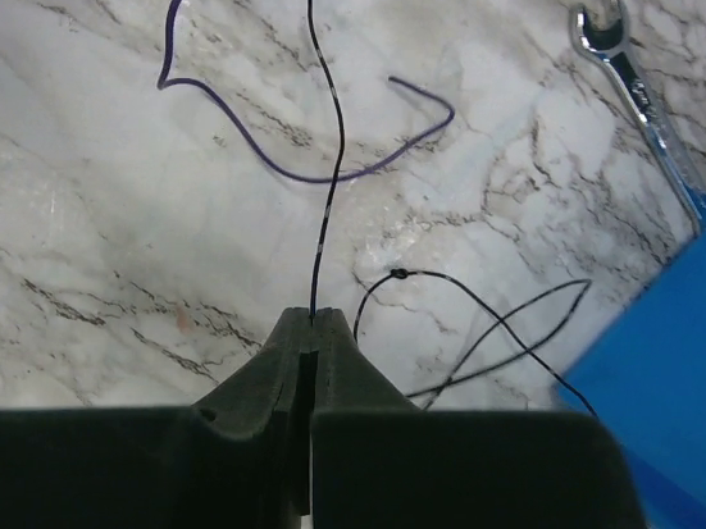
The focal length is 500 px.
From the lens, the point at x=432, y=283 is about twenty-one centimetres away.
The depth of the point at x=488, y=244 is twenty-one centimetres.
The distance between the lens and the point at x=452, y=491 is three centimetres.
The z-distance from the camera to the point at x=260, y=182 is nineteen centimetres.
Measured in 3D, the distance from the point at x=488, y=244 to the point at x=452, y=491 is nineteen centimetres.
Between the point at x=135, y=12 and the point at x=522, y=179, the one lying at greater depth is the point at x=522, y=179.
